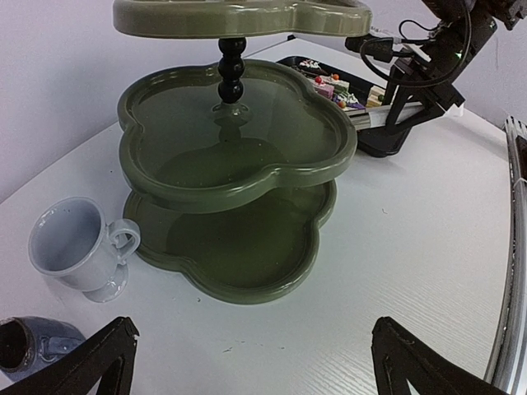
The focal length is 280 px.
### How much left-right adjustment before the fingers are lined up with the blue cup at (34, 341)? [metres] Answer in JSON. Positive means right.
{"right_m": -0.184}

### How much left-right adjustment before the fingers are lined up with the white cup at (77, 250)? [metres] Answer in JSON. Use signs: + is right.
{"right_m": -0.197}

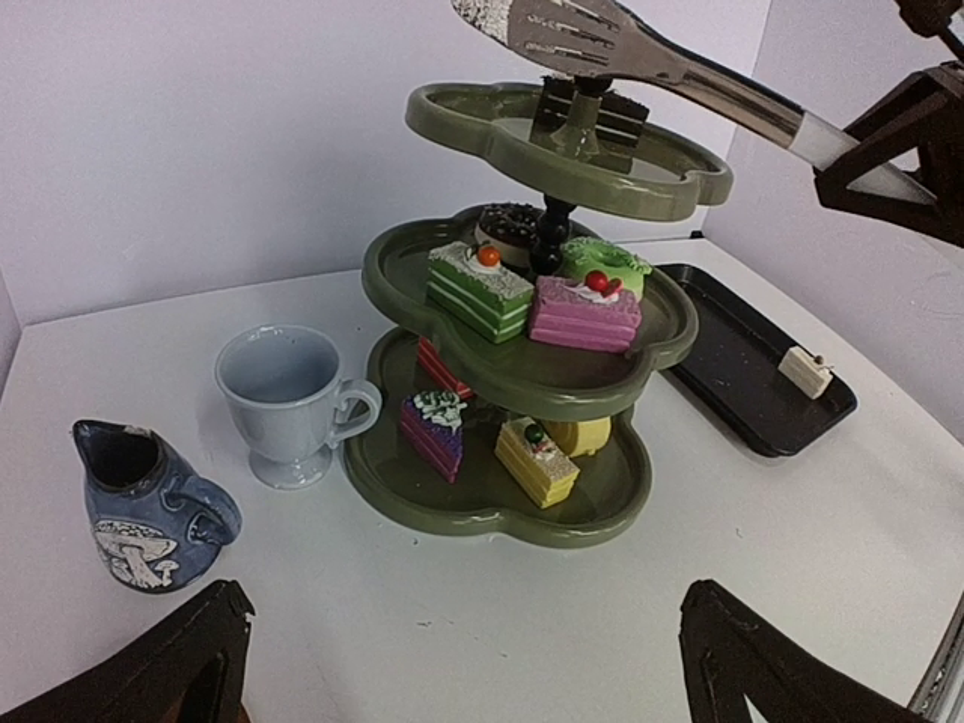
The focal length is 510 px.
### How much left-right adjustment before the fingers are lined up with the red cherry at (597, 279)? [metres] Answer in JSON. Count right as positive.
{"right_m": 0.078}

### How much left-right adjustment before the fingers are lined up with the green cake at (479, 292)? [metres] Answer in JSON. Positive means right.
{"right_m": 0.007}

